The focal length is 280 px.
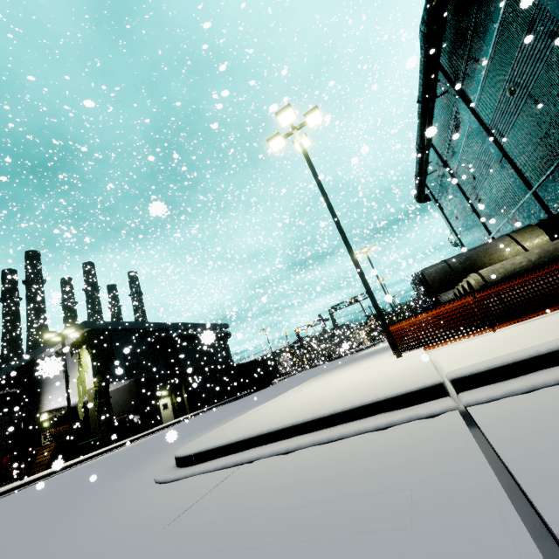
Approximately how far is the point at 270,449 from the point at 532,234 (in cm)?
1668

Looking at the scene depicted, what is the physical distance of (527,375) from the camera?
127 inches

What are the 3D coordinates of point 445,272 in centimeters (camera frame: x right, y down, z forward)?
(899, -35, 1511)

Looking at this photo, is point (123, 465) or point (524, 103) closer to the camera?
point (123, 465)

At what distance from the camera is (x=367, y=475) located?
2352mm

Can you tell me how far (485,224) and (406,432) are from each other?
80.6ft

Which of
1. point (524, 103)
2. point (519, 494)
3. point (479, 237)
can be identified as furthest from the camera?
point (479, 237)

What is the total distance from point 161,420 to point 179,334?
9.22m

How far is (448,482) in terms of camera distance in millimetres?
1845

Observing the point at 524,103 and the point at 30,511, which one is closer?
the point at 30,511

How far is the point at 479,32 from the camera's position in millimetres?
13062

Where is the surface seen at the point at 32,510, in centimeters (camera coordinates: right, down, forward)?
(-600, 562, 680)

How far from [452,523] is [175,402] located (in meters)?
33.9

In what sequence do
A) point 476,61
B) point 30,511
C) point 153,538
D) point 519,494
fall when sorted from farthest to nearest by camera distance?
point 476,61 > point 30,511 > point 153,538 > point 519,494

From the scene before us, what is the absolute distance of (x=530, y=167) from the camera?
13.9m

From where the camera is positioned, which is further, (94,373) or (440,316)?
(94,373)

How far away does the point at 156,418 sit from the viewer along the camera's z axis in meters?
28.1

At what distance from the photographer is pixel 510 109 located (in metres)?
13.3

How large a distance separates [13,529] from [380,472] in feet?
24.3

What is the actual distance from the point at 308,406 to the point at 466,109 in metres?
19.6

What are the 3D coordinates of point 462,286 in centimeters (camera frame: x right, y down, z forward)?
(710, 25, 1084)

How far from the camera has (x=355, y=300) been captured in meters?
49.1

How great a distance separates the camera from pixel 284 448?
389 cm
